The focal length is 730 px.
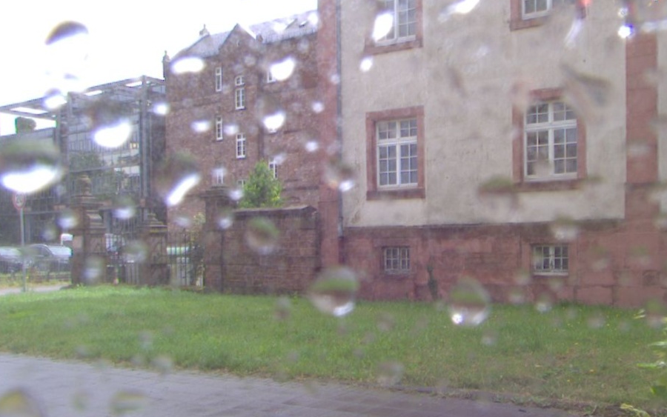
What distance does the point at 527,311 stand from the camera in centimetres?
1248

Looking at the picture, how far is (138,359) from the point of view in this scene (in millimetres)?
8893

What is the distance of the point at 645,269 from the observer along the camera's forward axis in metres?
13.6

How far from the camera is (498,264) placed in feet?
50.7

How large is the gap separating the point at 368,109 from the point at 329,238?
3.20m

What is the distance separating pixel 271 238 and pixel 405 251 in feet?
12.8

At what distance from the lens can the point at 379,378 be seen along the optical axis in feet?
23.1

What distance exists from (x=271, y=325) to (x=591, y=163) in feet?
24.1

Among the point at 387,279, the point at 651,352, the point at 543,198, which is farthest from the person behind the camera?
the point at 387,279

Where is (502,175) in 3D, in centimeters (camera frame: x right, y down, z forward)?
(366, -68, 1552)

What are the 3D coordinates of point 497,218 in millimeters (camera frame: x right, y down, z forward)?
(3562, 194, 15521)

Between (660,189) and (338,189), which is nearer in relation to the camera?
(660,189)

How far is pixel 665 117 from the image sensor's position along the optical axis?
13577mm

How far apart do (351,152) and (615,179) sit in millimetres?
6425

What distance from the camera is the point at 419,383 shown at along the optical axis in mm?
6857

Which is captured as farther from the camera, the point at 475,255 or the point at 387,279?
the point at 387,279

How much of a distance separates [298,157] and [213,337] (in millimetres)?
49348

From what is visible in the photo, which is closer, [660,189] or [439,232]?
[660,189]

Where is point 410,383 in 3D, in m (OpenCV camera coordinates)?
(0.75, 1.63, 6.91)

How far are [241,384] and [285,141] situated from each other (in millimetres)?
52971

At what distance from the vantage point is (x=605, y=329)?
29.4 feet

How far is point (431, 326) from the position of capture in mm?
10522

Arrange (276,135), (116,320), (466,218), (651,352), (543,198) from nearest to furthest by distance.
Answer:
(651,352)
(116,320)
(543,198)
(466,218)
(276,135)
